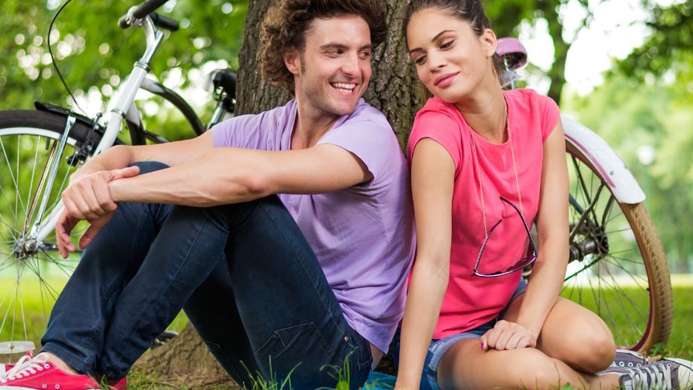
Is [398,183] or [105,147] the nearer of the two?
[398,183]

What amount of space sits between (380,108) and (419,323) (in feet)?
3.61

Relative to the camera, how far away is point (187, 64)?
27.4 feet

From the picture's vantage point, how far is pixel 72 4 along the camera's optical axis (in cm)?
727

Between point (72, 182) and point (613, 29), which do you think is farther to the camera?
point (613, 29)

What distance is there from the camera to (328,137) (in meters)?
2.32

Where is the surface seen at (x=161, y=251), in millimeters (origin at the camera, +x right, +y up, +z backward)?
(-536, -165, -2221)

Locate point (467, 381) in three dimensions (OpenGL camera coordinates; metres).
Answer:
(0.38, -0.59, -2.45)

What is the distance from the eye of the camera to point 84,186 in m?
2.20

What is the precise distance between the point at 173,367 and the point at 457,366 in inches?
52.3

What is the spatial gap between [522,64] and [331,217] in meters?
1.38

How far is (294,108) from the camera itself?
109 inches

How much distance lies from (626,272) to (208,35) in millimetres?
5444

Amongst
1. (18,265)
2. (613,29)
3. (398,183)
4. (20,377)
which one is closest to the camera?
(20,377)

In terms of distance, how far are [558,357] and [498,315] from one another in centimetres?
31

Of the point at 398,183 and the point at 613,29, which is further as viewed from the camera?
the point at 613,29

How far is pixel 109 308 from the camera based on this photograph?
7.45 feet

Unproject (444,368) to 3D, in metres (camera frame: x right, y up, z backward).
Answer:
(0.32, -0.57, -2.55)

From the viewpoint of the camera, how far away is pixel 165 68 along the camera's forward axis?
25.0ft

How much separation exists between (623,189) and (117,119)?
2057 mm

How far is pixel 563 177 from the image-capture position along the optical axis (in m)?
2.68

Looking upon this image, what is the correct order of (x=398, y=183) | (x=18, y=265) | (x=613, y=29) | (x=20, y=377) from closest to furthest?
1. (x=20, y=377)
2. (x=398, y=183)
3. (x=18, y=265)
4. (x=613, y=29)

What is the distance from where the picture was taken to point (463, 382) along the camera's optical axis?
247 cm
